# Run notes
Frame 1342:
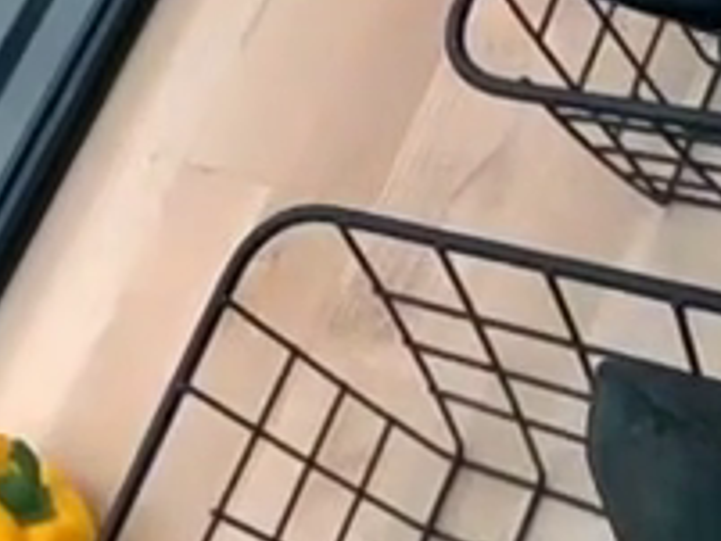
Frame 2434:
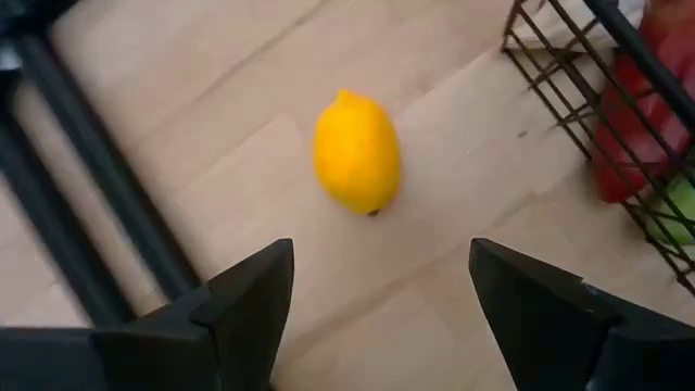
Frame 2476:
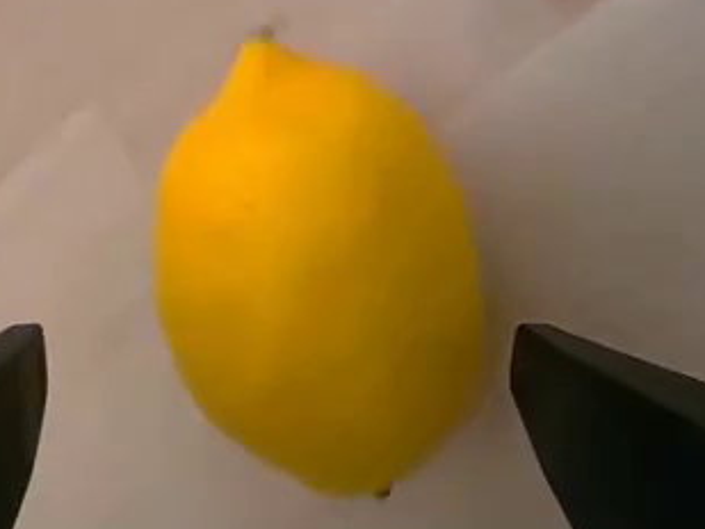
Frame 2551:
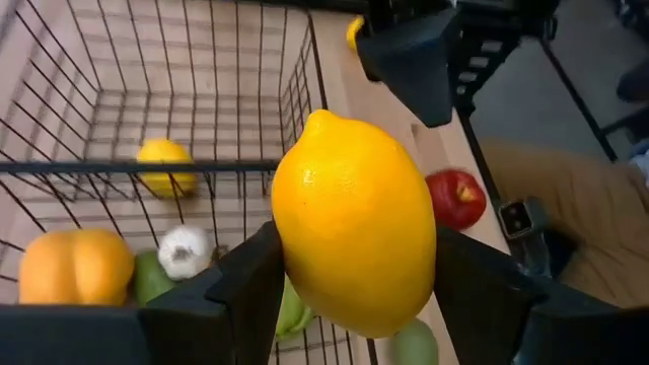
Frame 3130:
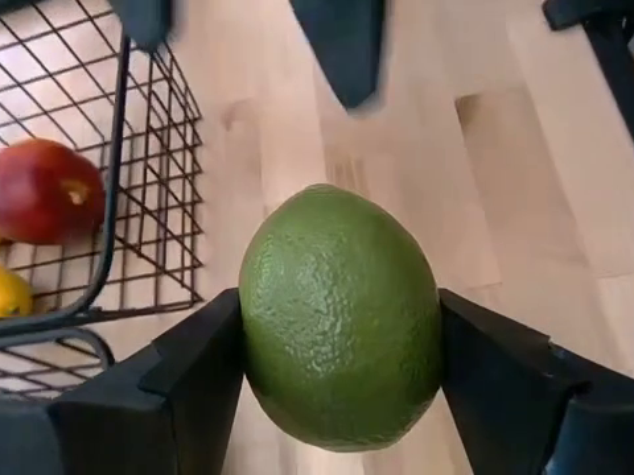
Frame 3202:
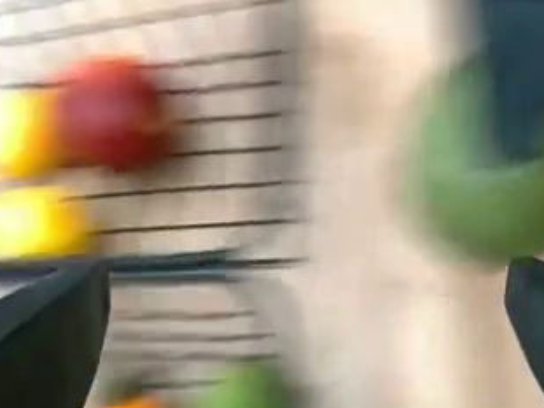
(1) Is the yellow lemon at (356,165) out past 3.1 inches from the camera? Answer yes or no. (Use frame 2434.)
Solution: yes
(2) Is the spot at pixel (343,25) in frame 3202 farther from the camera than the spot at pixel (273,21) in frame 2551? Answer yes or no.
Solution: no
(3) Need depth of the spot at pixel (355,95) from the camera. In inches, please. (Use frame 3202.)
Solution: roughly 14.2 inches
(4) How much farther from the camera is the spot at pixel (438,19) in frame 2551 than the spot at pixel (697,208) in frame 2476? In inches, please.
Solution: 1.9 inches
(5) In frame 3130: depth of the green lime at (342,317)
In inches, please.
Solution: roughly 3.0 inches
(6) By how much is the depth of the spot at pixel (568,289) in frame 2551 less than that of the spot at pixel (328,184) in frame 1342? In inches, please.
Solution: 15.8 inches
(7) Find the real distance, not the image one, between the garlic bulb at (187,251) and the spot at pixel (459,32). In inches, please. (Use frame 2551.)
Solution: roughly 10.5 inches
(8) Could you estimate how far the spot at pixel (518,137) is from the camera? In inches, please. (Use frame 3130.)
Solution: roughly 11.0 inches
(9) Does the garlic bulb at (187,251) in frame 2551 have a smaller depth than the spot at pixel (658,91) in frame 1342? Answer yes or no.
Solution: yes
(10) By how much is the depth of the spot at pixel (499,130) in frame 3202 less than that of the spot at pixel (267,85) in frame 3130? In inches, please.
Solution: 8.9 inches
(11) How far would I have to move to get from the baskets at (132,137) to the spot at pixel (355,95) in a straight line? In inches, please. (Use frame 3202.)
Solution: roughly 5.6 inches
